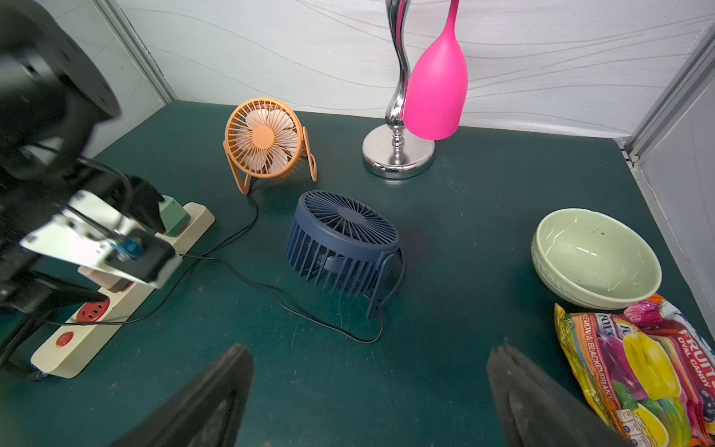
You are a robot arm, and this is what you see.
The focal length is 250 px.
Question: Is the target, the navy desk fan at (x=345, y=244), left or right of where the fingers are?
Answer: left

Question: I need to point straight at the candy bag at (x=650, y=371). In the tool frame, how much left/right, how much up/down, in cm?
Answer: right by 24.3 cm; down by 11.9 cm

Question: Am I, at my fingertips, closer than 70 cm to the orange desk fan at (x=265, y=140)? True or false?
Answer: true

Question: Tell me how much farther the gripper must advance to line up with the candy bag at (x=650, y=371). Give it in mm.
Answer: 76 mm

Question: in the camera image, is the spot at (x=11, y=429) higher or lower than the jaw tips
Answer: lower

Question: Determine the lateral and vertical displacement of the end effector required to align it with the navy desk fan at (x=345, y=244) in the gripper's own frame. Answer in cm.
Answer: left by 2.2 cm; down by 4.4 cm

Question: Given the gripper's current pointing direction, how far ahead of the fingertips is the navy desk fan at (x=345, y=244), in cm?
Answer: 14.7 cm

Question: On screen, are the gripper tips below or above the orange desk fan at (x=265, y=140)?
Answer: below

